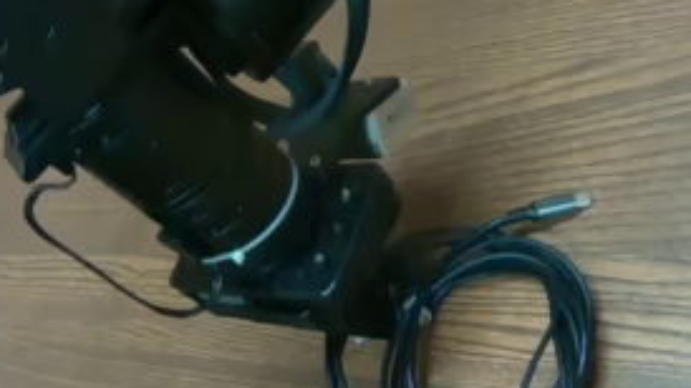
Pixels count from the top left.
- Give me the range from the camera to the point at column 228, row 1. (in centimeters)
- 29.3 centimeters.
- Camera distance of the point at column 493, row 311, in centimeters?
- 41.6 centimeters.
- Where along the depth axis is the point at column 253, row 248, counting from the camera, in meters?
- 0.333 meters.
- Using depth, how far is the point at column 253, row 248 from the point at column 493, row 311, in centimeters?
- 14.6 centimeters.
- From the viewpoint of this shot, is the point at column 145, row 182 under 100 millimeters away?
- No.
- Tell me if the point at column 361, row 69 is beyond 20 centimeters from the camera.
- Yes.
